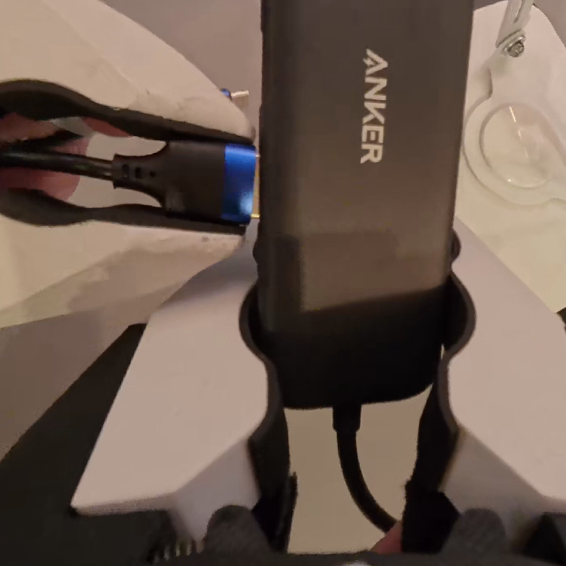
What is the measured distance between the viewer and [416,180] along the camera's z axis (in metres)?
0.09

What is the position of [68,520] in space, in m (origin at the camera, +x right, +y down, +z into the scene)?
(-0.026, 0.030, 0.066)

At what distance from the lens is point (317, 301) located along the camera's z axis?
3.63 inches

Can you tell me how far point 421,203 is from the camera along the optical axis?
0.09 m

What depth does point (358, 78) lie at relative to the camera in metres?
0.08

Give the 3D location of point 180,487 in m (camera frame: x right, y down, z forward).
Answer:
(-0.013, 0.027, 0.067)

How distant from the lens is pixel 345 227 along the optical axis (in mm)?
89

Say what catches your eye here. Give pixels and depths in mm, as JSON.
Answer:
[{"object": "black USB hub", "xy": [376, 45], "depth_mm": 82}, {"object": "USB plug", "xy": [217, 183], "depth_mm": 89}]

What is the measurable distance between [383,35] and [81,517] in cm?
8.7

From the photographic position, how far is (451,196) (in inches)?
3.62

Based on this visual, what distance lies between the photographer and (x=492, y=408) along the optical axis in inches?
2.80

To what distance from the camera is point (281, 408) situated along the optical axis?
79 millimetres
